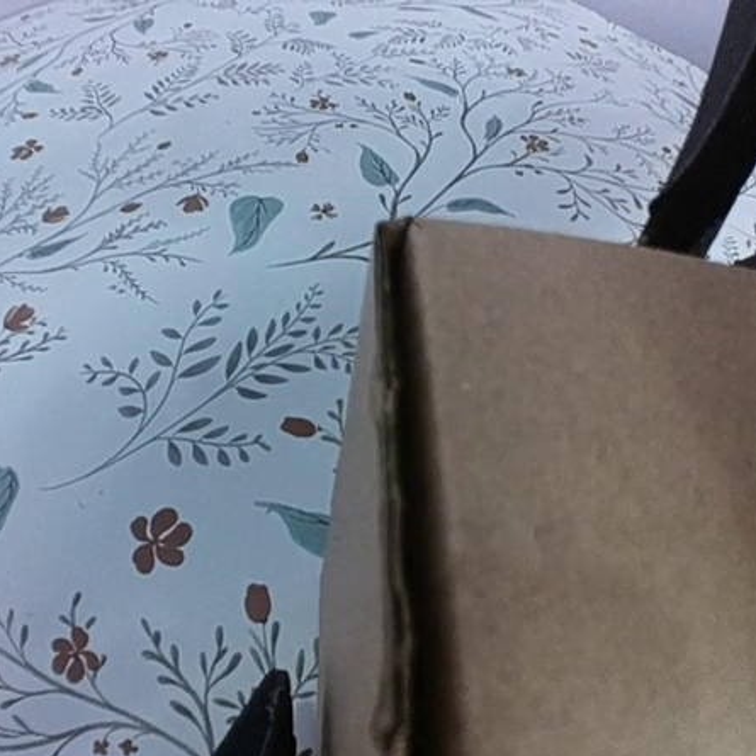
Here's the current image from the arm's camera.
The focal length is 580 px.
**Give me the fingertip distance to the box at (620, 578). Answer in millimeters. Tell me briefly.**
63mm, roughly.

